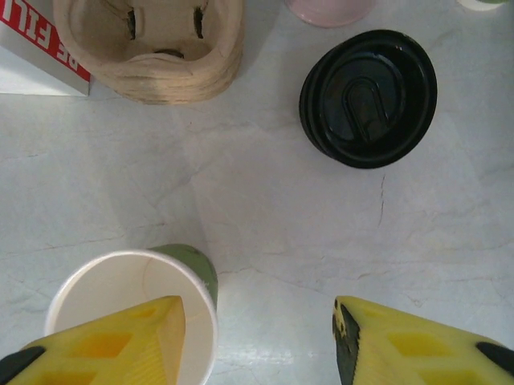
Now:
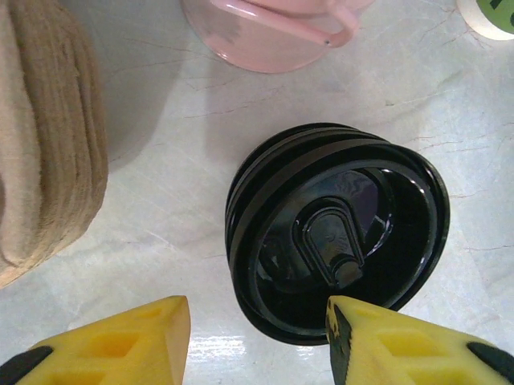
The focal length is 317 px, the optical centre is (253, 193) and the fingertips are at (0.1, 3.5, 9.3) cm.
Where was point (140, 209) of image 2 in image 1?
[244, 104]
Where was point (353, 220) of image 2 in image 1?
[379, 97]
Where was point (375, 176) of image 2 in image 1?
[391, 67]
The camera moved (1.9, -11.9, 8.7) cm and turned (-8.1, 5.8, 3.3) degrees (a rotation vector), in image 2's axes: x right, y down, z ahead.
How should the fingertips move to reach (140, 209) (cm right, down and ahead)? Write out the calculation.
In image 1: (244, 104)
Lens distortion: small
With the camera's turn undone = (244, 104) rotated by (8.1, -5.8, -3.3) degrees = (204, 54)
Disparity in y = 54 - 209 = -155 px
Pixels from centre = 54 - 193 = -139 px
Depth = (focal length · move down - pixels from centre · move ahead) / disparity = (317 · (-11.9) - (-139) · 8.7) / (-155) = (-3772.3 - (-1209.3)) / (-155) = -2563 / (-155) = 16.5 cm
Right of the camera = (x - centre x) · depth / focal length = (140 - 253) · 16.5 / 317 = -5.9 cm
Down from the camera = (y - centre y) · depth / focal length = (209 - 193) · 16.5 / 317 = 0.8 cm
Offset = (right, down, depth) - fingertips = (-5.9, 0.8, 16.5) - (0.1, 3.5, 9.3) = (-6.0, -2.7, 7.2) cm
If I closed now, would that point be between the fingertips? no
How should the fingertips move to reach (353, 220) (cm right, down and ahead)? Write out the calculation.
In image 1: (379, 97)
Lens distortion: small
With the camera's turn undone = (379, 97) rotated by (8.1, -5.8, -3.3) degrees = (342, 43)
Disparity in y = 43 - 220 = -177 px
Pixels from centre = 43 - 193 = -150 px
Depth = (focal length · move down - pixels from centre · move ahead) / disparity = (317 · (-11.9) - (-150) · 8.7) / (-177) = (-3772.3 - (-1305)) / (-177) = -2467.3 / (-177) = 13.9 cm
Right of the camera = (x - centre x) · depth / focal length = (353 - 253) · 13.9 / 317 = 4.4 cm
Down from the camera = (y - centre y) · depth / focal length = (220 - 193) · 13.9 / 317 = 1.2 cm
Offset = (right, down, depth) - fingertips = (4.4, 1.2, 13.9) - (0.1, 3.5, 9.3) = (4.3, -2.3, 4.6) cm
If I closed now, would that point be between the fingertips? no
